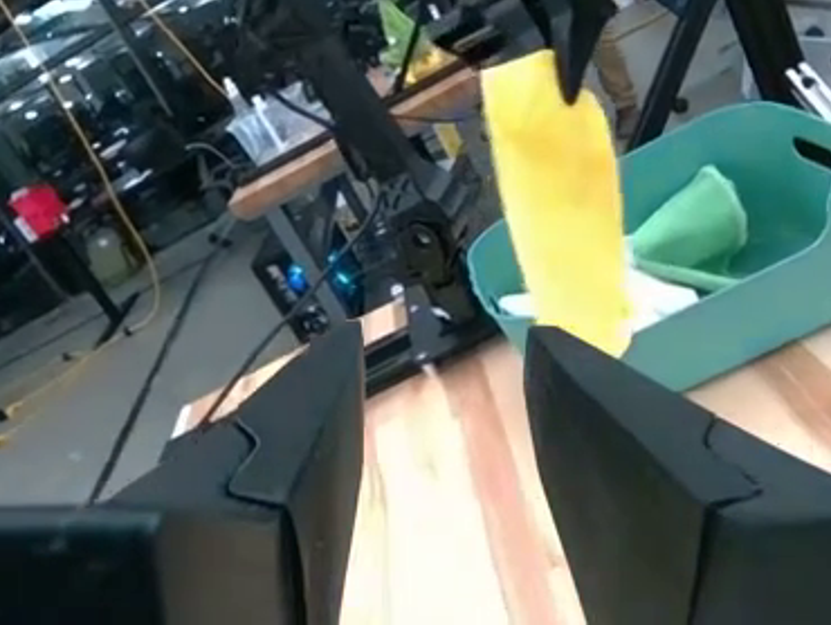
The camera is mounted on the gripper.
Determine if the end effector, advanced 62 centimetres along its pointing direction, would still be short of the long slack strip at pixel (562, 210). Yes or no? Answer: no
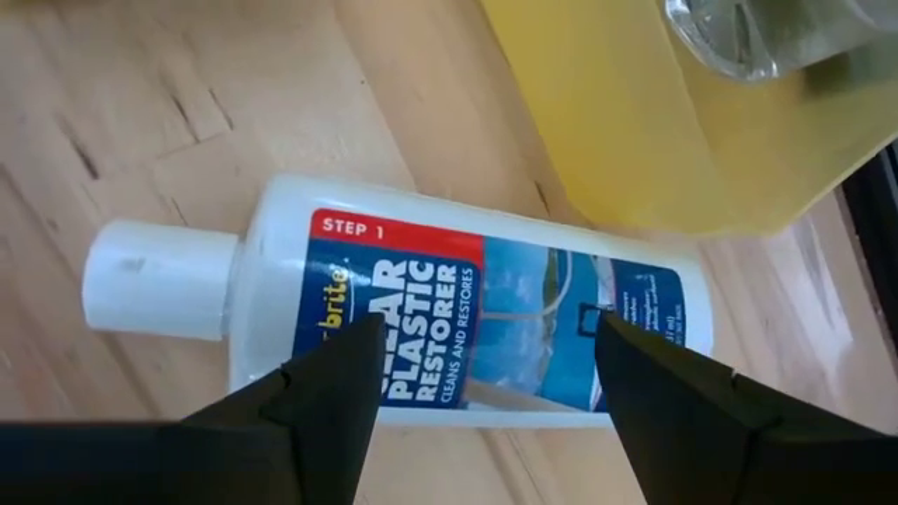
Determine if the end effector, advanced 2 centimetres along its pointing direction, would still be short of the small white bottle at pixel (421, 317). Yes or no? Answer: no
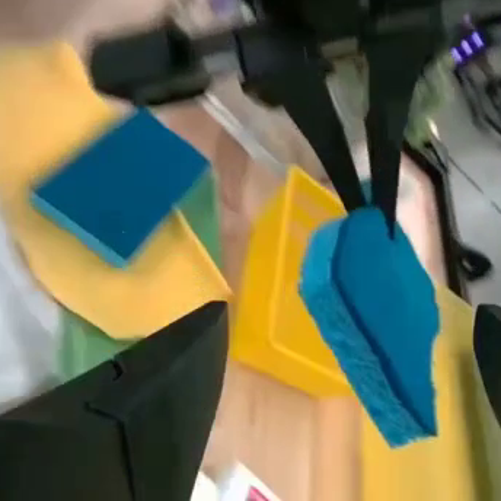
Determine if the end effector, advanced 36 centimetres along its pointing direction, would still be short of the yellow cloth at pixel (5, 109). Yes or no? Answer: no
